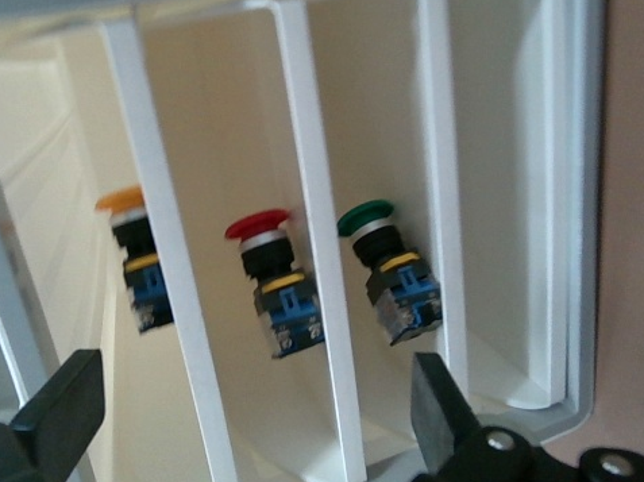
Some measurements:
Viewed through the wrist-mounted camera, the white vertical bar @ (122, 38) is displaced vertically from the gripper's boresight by 0.113 metres up.
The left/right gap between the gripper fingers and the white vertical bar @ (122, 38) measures 0.052 metres to the left.
